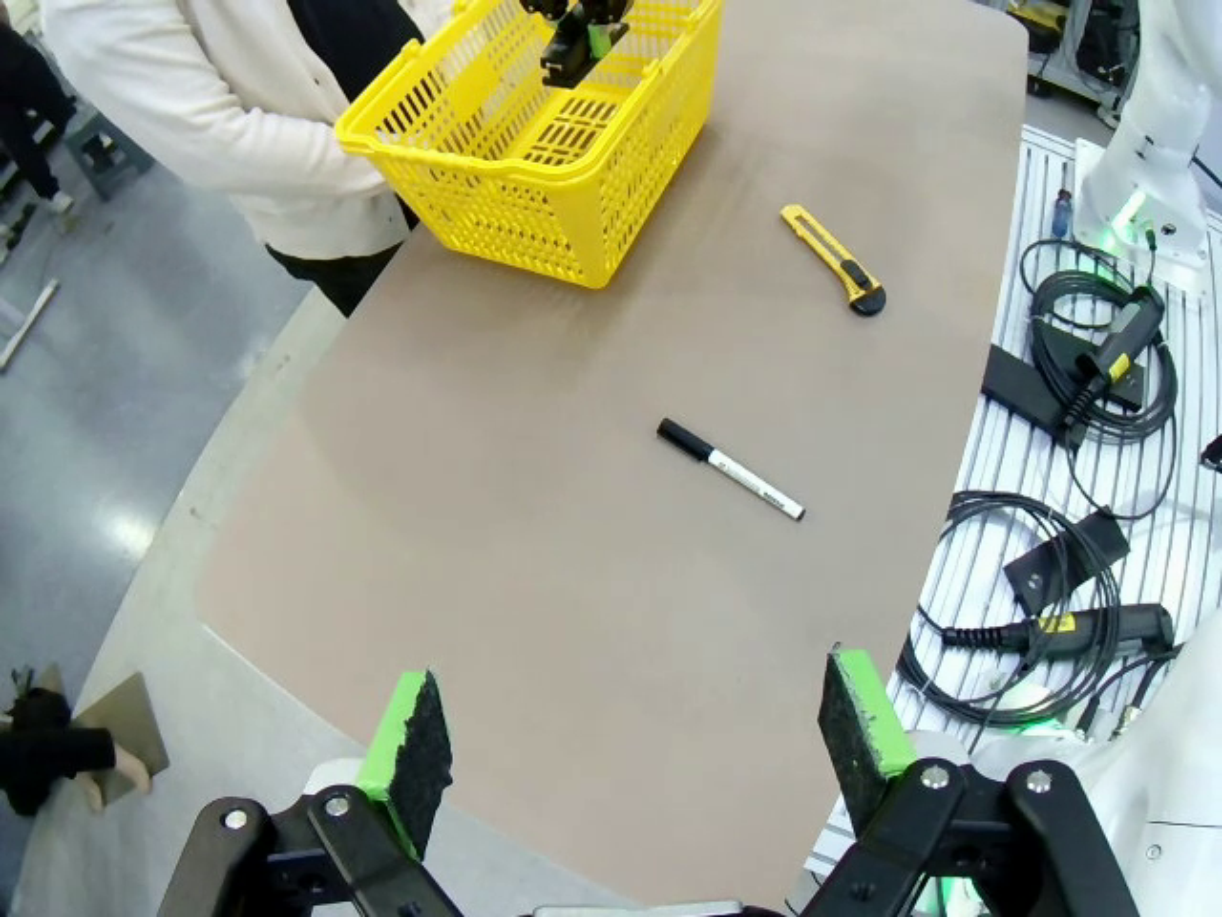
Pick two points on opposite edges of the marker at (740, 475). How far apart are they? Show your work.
True size ≈ 13.7 cm
Edges: (660, 424), (803, 516)
Size in the image = √((803 − 660)² + (516 − 424)²) = 170 px
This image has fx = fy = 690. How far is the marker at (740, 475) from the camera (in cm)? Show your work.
Depth = focal length × true size ÷ size in the image = 690 × 13.7 ÷ 170 = 55.6 cm
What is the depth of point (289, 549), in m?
0.583
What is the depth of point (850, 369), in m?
0.566
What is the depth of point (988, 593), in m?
0.607
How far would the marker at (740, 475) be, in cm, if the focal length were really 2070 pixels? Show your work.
Depth = focal length × true size ÷ size in the image = 2070 × 13.7 ÷ 170 = 166.8 cm
